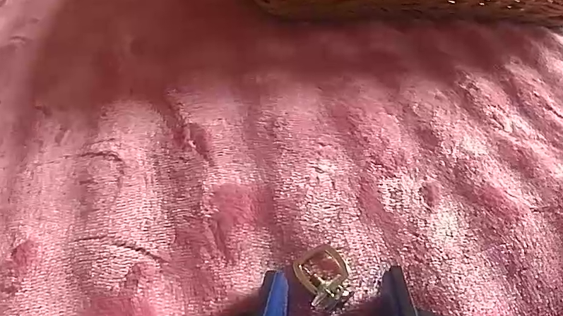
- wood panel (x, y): Can't see any wood panel.
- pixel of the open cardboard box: Open cardboard box not found.
